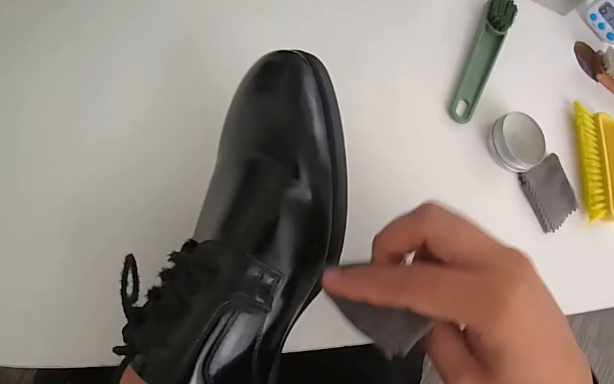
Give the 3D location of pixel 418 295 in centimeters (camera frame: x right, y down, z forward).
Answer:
(4.9, 4.4, 17.2)

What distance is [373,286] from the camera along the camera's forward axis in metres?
0.187

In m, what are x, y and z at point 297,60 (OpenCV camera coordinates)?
(-0.006, -0.075, 0.228)

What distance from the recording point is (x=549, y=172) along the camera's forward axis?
0.372 meters

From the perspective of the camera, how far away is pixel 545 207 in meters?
0.366

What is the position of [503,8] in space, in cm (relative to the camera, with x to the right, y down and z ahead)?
(20.8, -21.8, 39.2)

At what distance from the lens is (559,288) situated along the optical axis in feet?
1.172

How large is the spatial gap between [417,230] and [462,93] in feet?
0.789

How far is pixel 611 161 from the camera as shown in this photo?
38.8 cm

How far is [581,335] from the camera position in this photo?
1113 mm

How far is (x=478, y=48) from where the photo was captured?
389 millimetres

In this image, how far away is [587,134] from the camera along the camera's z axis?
387 mm

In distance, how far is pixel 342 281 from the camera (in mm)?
196

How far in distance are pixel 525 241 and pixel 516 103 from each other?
14.4cm
